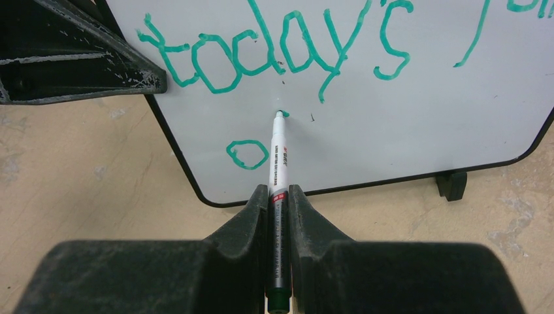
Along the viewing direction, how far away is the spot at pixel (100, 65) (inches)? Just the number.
6.2
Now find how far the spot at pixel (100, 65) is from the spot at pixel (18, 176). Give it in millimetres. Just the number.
264
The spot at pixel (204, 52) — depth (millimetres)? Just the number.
167
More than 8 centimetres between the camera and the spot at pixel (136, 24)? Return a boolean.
True
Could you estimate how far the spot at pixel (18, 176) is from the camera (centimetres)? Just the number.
31.9
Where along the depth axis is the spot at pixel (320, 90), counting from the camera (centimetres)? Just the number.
18.8
